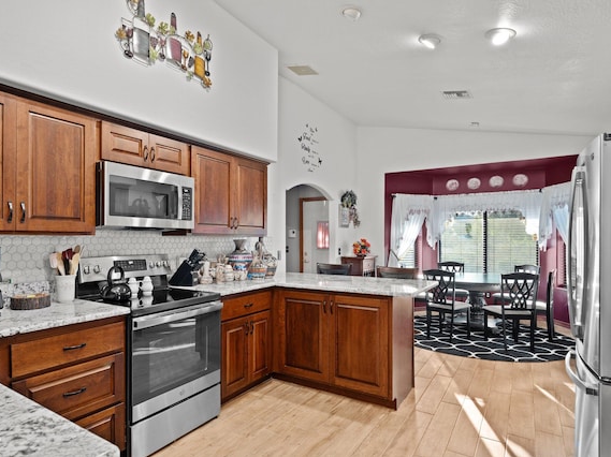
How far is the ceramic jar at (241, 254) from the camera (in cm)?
385.9
